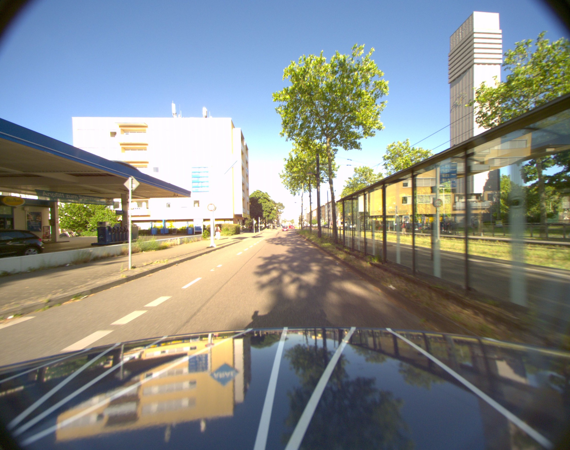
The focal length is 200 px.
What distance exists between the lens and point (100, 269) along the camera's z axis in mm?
7755

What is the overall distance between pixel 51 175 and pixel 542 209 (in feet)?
98.5

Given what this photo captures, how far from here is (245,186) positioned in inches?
1566

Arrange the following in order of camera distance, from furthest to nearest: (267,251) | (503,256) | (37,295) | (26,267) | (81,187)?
1. (81,187)
2. (267,251)
3. (503,256)
4. (26,267)
5. (37,295)

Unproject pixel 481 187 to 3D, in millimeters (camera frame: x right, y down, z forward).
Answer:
(36508, -7333, 37444)

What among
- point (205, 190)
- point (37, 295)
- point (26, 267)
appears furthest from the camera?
point (205, 190)

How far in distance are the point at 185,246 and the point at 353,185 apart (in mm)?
33313

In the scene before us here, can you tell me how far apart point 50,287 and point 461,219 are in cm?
5444

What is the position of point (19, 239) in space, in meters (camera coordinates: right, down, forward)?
(-11.83, 0.56, 8.89)

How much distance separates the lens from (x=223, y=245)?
16174mm

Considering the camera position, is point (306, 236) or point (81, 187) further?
point (306, 236)

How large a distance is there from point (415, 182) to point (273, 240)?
60.7 feet

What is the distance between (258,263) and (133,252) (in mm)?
7472

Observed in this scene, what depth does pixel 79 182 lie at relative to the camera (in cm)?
1425

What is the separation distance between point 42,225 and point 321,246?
24.7 m

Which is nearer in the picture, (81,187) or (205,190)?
(205,190)

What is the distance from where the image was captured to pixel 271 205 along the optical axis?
2748 inches

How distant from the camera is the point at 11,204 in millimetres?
15504

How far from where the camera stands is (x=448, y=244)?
12704mm

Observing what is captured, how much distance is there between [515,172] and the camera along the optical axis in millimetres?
2465

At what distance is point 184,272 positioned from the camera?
7.63m

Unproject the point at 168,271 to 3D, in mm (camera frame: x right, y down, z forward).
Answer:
(-4607, 1720, 7824)
